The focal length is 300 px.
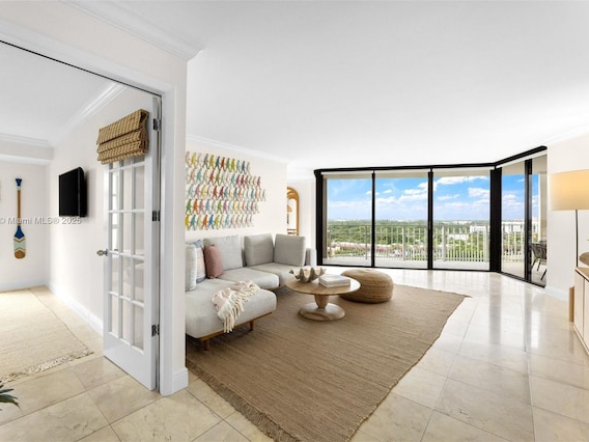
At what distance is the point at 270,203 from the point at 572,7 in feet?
14.8

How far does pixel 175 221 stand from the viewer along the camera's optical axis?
6.48 ft

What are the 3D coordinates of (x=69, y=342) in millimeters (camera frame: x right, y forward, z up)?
(-2135, 2701, -1156)

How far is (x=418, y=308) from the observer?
3940mm

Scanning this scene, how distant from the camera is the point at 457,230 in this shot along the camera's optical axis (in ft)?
23.5

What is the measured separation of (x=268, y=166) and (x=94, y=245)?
339 centimetres

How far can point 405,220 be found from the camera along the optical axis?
290 inches

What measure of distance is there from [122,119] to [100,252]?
3.58 feet

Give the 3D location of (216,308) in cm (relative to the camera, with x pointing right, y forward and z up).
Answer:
(-72, 266, -80)

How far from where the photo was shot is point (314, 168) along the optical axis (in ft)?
23.5

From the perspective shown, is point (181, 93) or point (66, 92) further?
point (66, 92)

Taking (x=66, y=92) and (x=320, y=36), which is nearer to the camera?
(x=320, y=36)

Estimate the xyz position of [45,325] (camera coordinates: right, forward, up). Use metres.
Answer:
(-2.66, 3.02, -1.11)

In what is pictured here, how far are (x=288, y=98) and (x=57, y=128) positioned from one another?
288 cm

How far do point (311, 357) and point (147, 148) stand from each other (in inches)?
83.3

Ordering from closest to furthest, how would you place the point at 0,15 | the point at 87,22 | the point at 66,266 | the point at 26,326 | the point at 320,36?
the point at 0,15, the point at 87,22, the point at 320,36, the point at 26,326, the point at 66,266

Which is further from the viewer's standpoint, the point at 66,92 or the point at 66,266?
the point at 66,266

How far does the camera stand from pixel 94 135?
2829 mm

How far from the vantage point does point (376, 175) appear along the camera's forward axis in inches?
276

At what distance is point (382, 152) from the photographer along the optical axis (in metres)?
5.37

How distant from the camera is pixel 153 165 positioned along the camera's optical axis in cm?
198

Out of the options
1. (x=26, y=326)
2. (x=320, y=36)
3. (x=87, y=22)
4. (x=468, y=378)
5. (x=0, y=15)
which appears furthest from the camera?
(x=26, y=326)

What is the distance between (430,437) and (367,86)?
8.53ft
